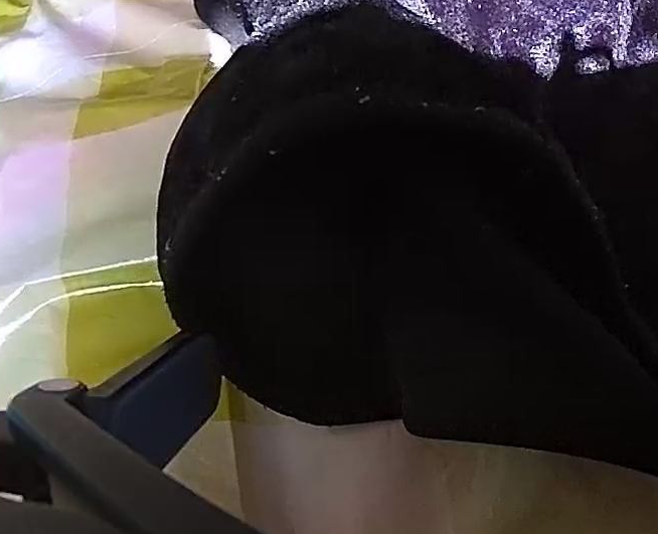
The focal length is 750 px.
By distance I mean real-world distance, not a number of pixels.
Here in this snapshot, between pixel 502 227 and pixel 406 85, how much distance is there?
0.114ft

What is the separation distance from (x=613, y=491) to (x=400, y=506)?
0.053 m

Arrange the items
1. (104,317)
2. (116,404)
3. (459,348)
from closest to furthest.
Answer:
(116,404) → (459,348) → (104,317)

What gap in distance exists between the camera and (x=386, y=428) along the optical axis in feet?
0.634

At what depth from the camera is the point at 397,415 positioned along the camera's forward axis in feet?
0.625

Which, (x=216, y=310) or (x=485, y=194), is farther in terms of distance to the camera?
(x=216, y=310)

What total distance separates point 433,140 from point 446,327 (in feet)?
0.129

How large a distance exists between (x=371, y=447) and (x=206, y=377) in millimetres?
64

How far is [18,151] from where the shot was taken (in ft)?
0.866

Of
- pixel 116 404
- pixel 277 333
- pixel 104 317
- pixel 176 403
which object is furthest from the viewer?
pixel 104 317

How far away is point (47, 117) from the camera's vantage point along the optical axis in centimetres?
27.5

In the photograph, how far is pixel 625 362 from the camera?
0.148m

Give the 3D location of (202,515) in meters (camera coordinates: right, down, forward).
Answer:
(-0.014, 0.026, 0.074)

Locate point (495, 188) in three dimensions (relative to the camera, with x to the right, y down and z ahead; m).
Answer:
(0.033, -0.015, 0.146)

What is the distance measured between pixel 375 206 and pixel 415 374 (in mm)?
36

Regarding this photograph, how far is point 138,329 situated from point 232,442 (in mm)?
44

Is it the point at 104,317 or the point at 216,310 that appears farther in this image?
the point at 104,317

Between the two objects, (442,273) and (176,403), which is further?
(442,273)

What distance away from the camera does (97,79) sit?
293 mm

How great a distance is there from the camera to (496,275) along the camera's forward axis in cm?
15.0

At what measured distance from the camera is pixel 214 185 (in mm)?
152

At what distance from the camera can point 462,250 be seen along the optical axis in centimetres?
15.1

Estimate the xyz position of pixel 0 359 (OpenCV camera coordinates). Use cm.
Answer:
(-10.5, 3.2, 22.1)
